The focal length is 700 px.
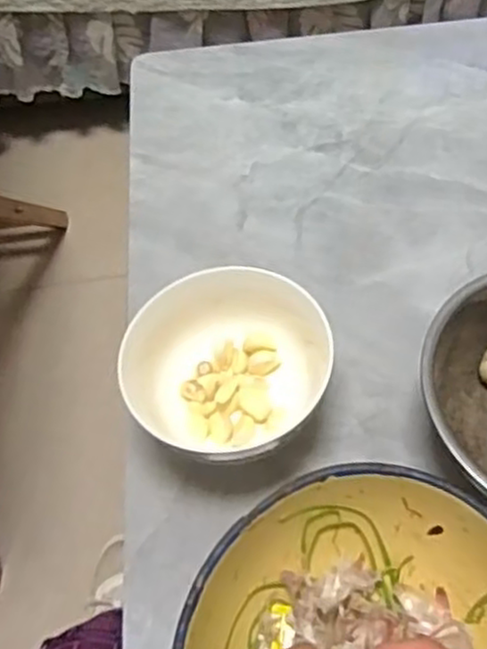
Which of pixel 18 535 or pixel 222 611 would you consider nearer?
pixel 222 611

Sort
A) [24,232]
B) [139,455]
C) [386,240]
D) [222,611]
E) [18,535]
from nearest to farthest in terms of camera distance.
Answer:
1. [222,611]
2. [139,455]
3. [386,240]
4. [18,535]
5. [24,232]

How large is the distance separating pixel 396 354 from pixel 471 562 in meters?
0.172

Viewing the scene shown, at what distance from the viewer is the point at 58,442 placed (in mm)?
1039

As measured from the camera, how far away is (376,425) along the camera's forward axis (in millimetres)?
514

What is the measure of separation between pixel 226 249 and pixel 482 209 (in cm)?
23.9

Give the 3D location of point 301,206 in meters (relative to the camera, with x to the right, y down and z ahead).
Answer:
(0.055, -0.112, 0.645)

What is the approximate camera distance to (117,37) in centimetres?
123.6

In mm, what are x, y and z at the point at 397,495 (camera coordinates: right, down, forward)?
(93, 100, 429)

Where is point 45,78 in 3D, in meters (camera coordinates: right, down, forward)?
(-0.370, -0.464, 1.303)

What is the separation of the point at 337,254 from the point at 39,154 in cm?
103.3

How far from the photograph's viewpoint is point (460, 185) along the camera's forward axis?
0.639m

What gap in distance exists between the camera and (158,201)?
66.4 centimetres

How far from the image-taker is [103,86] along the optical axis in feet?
4.302

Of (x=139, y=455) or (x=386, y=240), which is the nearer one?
(x=139, y=455)

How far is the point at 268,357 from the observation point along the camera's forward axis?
0.530 meters

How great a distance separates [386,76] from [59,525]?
2.343 feet

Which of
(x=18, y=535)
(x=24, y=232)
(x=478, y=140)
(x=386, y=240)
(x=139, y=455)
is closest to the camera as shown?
(x=139, y=455)

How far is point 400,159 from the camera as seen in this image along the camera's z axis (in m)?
0.666

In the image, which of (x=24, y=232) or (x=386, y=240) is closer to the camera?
(x=386, y=240)

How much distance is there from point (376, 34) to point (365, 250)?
0.333 m

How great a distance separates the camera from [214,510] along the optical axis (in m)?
0.492

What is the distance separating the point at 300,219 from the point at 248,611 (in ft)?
1.099
